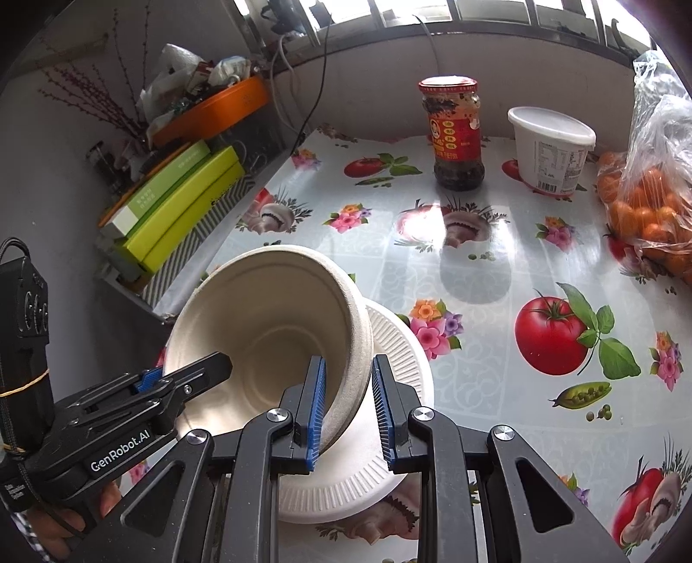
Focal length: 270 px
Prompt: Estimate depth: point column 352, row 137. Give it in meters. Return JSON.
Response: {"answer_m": 0.485}

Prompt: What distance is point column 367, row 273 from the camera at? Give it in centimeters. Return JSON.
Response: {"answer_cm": 25.2}

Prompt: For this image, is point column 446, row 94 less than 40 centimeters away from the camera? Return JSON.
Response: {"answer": true}

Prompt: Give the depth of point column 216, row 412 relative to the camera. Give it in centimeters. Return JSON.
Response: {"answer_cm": 14.2}

